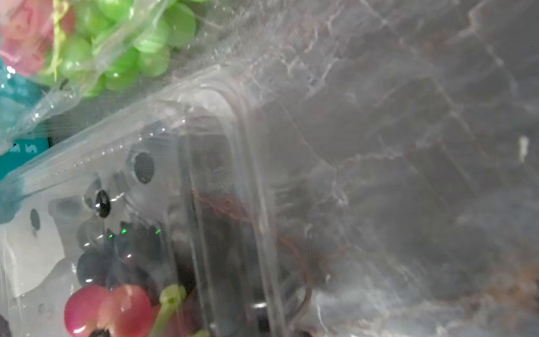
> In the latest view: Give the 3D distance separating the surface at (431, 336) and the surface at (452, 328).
0.7 cm
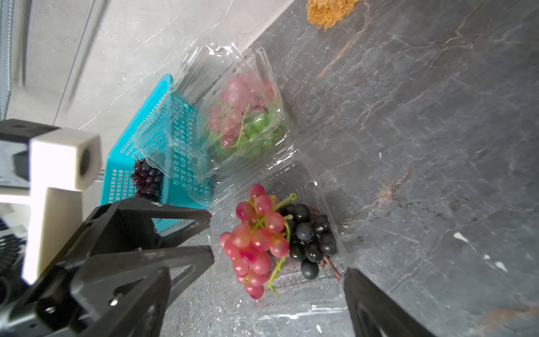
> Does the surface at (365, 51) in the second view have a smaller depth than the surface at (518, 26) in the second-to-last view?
no
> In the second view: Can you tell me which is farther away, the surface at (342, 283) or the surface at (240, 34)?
the surface at (240, 34)
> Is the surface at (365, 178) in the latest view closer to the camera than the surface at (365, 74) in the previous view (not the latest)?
no
